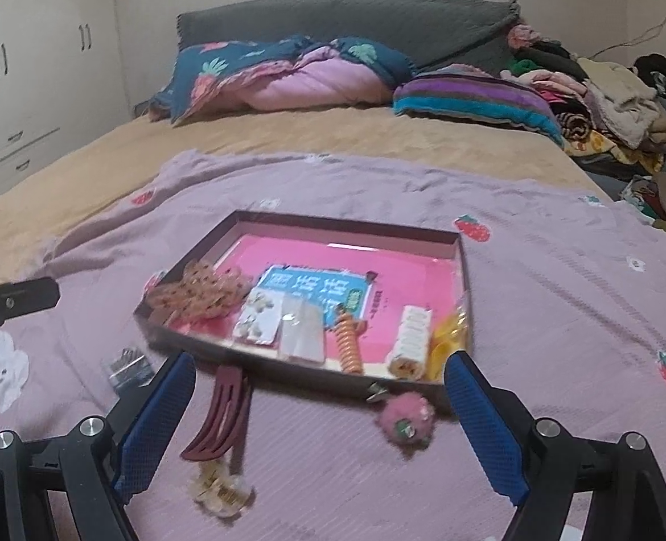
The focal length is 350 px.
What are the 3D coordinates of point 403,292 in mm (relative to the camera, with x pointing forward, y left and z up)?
(371, -76, -23)

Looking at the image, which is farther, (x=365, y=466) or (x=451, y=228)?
(x=451, y=228)

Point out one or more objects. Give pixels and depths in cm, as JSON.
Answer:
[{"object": "cream clip", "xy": [220, 494], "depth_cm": 19.2}, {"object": "small packet", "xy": [126, 363], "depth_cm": 27.0}, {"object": "pink pompom", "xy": [406, 414], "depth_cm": 22.3}, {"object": "dark red hair clip", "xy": [220, 423], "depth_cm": 23.6}, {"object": "pink floor", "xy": [405, 286], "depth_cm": 38.0}]

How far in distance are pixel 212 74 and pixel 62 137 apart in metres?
1.582

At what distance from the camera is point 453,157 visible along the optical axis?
752 millimetres

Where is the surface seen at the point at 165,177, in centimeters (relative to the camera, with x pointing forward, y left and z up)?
(64.6, 34.5, 19.1)

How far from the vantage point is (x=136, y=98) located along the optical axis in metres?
2.295

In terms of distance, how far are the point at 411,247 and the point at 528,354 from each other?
0.198 meters

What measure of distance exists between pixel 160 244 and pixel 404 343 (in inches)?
14.14

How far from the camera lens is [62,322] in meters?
0.327

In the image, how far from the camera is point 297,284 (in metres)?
0.384

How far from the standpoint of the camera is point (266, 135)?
3.160ft

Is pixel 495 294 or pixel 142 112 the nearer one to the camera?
pixel 495 294

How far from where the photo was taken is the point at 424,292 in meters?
0.372

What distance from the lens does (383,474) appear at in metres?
0.213

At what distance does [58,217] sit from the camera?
598 mm

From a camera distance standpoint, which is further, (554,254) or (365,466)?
(554,254)

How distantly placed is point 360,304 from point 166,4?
275.4cm
